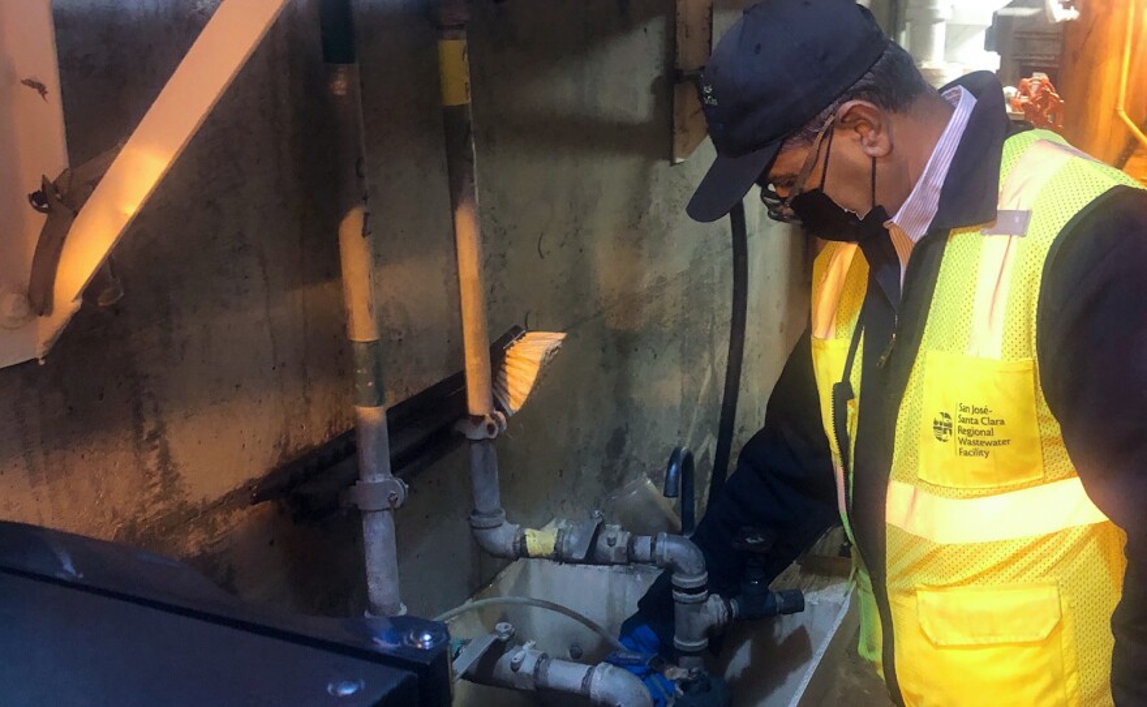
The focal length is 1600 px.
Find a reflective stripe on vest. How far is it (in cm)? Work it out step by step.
Pixel: (989, 511)
Edge pixels: (885, 517), (1102, 511)
Size in the image = √((1102 − 885)² + (517 − 511)²) = 217 px
Real size ≈ 22.5 cm
Distance = focal length × real size / size in the image = 1600 × 22.5 / 217 = 165.9 cm
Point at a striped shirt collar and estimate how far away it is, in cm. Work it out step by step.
Pixel: (931, 179)
Edge pixels: (901, 279), (967, 90)
Size in the image = √((967 − 901)² + (279 − 90)²) = 200 px
Real size ≈ 21.4 cm
Distance = focal length × real size / size in the image = 1600 × 21.4 / 200 = 171.2 cm
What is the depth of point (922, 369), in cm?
167.9
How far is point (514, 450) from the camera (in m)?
2.331
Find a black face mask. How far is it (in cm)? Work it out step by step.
Pixel: (836, 214)
Edge pixels: (793, 197), (884, 230)
Size in the image = √((884 − 793)² + (230 − 197)²) = 97 px
Real size ≈ 11.0 cm
Distance = focal length × real size / size in the image = 1600 × 11.0 / 97 = 181.4 cm
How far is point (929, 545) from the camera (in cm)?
170.6
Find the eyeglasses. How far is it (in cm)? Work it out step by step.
Pixel: (785, 204)
Edge pixels: (770, 218), (836, 116)
Size in the image = √((836 − 770)² + (218 − 116)²) = 121 px
Real size ≈ 13.8 cm
Distance = focal length × real size / size in the image = 1600 × 13.8 / 121 = 182.5 cm
